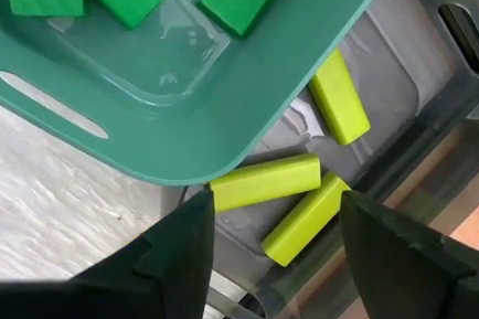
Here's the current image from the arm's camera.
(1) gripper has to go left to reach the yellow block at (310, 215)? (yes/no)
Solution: No
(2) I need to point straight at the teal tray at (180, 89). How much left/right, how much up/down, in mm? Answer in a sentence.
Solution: The lateral and vertical move bringing the gripper in line with the teal tray at (180, 89) is 46 mm to the left and 12 mm up.
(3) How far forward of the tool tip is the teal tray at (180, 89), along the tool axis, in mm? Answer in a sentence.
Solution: In the gripper's forward direction, the gap from the tips to the teal tray at (180, 89) measures 121 mm.
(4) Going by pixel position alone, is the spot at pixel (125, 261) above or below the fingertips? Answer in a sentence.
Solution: The spot at pixel (125, 261) appears below the fingertips in the picture.
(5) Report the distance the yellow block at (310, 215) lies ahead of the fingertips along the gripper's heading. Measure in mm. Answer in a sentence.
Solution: Ignoring sideways offset, the yellow block at (310, 215) is ahead of the fingertips along the approach axis by 131 mm.
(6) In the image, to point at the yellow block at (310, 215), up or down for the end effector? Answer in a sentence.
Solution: Seen from the hand camera, aiming at the yellow block at (310, 215) calls for a shift down.
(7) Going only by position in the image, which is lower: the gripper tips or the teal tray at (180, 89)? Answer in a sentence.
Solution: The gripper tips are lower in the image.
